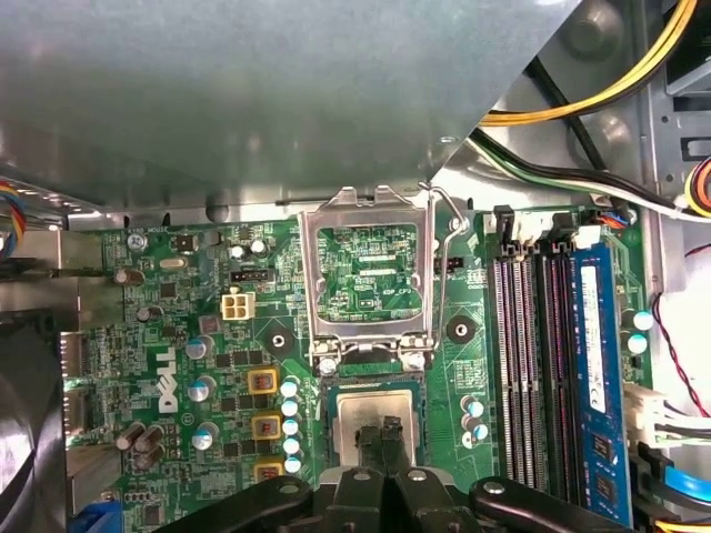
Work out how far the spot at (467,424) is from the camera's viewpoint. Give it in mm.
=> Its depth is about 181 mm.
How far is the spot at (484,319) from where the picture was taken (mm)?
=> Approximately 184 mm.
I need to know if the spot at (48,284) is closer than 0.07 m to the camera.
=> no
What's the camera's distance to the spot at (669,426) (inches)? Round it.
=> Looks like 6 in.
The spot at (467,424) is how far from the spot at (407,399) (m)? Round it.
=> About 0.03 m, straight-line.
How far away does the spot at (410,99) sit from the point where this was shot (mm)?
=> Somewhere near 89 mm.
